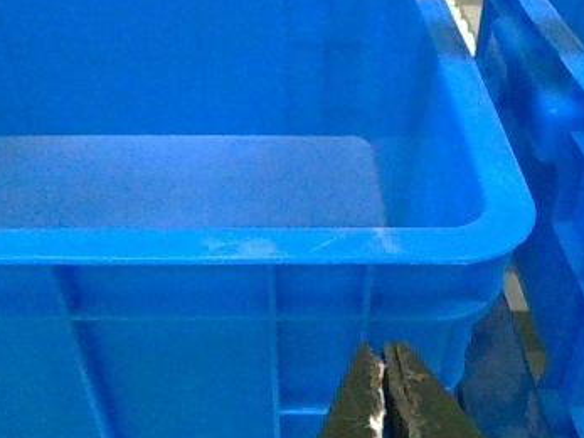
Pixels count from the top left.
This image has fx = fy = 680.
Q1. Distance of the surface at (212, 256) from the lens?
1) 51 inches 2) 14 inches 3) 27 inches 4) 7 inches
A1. 4

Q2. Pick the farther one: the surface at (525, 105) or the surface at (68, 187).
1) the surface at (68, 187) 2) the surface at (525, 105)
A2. 1

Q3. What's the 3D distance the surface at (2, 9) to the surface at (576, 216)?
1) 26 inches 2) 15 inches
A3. 2

